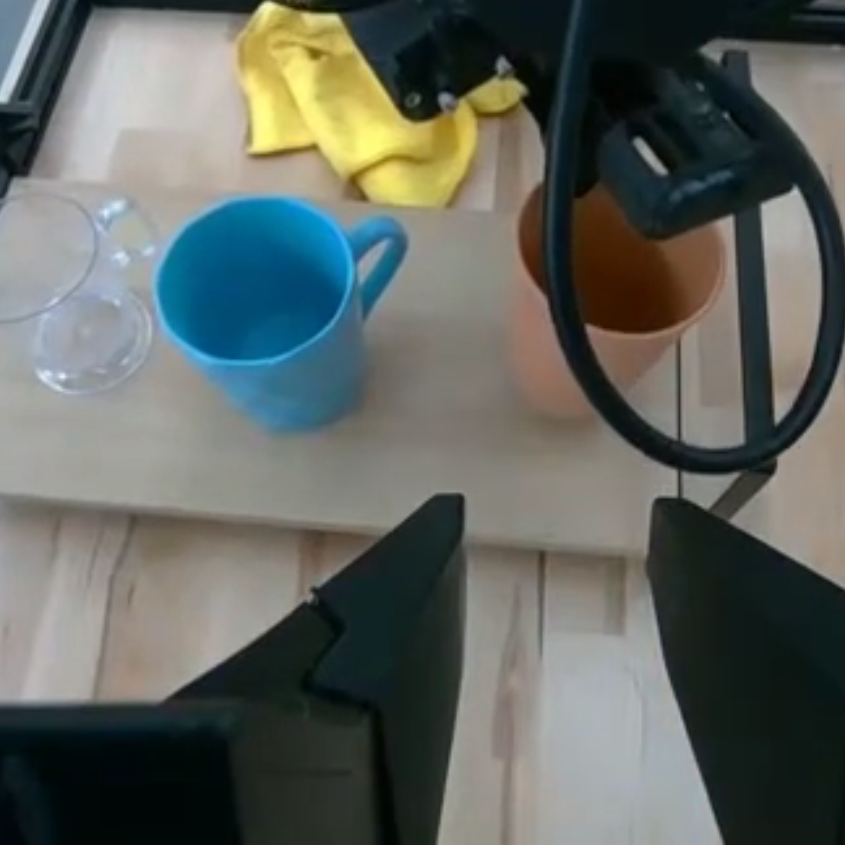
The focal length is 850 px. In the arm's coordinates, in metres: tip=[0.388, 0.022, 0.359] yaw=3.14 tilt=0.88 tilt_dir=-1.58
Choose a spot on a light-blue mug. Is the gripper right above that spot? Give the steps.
Light-blue mug: at (269, 311)
Spot straight below the gripper: (506, 789)
Error right in the picture ≈ -0.124 m
Error up in the picture ≈ 0.226 m
Picture right, in the arm's axes = (cos(yaw), sin(yaw)) = (cos(3.14), sin(3.14)) = (-1.000, 0.002)
Picture up, in the arm's axes = (-sin(yaw), cos(yaw)) = (-0.002, -1.000)
Move = error right × picture right + error up × picture up = -0.124 × (-1.000, 0.002) + 0.226 × (-0.002, -1.000) = (0.124, -0.226) m
Goal = tip + move = (0.388, 0.022) + (0.124, -0.226) = (0.512, -0.204) m
Length of the move = √(0.124² + (-0.226)²) = 0.258 m
Lined up (within 0.02 m)? 0.258 ≥ 0.02, so no
